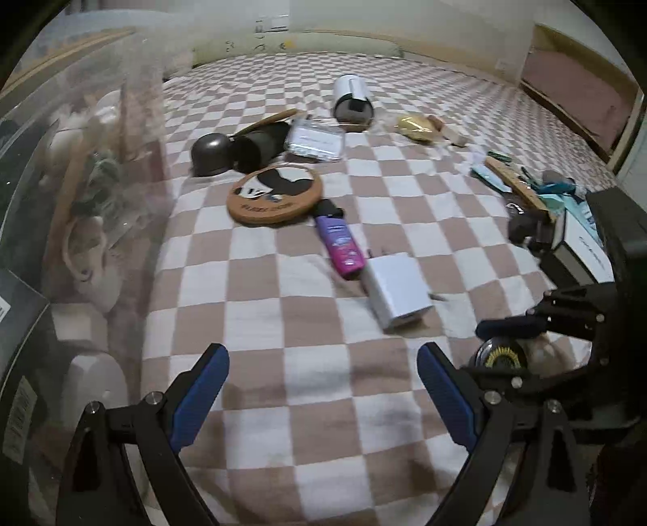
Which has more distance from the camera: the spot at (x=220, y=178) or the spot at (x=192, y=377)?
the spot at (x=220, y=178)
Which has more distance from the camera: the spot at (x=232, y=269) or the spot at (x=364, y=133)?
the spot at (x=364, y=133)
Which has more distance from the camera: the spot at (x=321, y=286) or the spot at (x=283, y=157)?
the spot at (x=283, y=157)
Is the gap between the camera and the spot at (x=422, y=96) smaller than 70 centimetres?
yep
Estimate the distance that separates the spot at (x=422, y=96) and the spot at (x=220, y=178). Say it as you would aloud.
fifty-three centimetres
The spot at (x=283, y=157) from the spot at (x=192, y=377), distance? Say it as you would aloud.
twenty-seven centimetres
